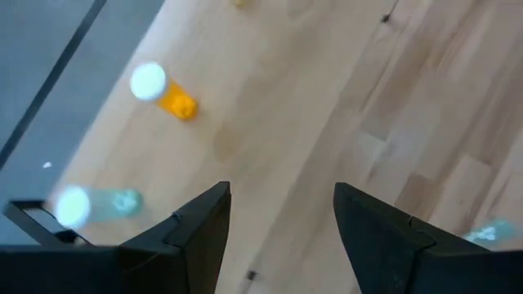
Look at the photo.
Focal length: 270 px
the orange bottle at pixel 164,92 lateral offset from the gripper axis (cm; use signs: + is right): -8
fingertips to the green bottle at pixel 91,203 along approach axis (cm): 5
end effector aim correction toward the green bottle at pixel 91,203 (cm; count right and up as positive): -12, -4
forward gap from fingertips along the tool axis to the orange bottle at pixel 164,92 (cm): 9
